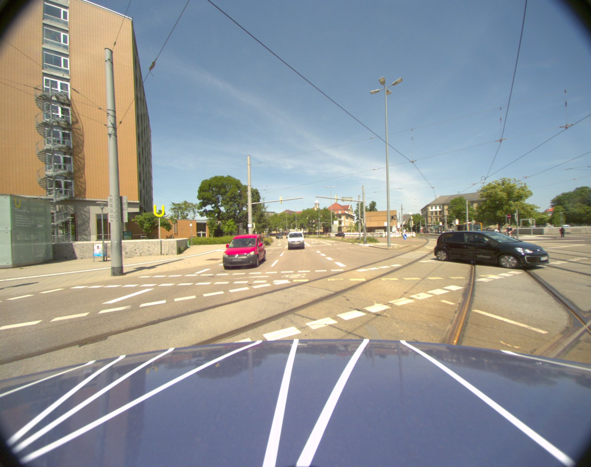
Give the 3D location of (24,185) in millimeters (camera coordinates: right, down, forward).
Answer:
(-37230, -6809, 28402)

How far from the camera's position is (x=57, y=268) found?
40.0 feet

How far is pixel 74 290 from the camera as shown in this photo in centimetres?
785

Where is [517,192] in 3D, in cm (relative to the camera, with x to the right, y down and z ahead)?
(8150, -1583, 7644)

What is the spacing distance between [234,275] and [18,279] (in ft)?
32.4

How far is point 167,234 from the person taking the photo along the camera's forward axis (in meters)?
40.8

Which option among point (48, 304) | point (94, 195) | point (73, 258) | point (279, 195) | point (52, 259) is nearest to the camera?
point (48, 304)

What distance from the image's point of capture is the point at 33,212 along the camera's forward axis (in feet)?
43.4

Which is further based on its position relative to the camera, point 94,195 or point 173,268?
point 94,195

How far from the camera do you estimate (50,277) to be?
9.78 meters

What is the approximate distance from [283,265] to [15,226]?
1566 cm

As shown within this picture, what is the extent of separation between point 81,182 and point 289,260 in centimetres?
3743

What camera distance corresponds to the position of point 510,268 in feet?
26.9

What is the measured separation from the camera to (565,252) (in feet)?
40.0

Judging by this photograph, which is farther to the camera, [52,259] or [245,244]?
[52,259]

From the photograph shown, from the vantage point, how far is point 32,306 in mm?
5834

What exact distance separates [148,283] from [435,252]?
1315 centimetres

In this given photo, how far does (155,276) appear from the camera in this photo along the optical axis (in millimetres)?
10084

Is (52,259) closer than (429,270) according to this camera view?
No

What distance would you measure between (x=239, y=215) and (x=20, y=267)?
1864 inches

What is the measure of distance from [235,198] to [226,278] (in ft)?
200

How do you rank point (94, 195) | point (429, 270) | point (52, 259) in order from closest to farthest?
point (429, 270)
point (52, 259)
point (94, 195)

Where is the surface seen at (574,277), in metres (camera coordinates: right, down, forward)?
(8.55, 1.27, 6.38)
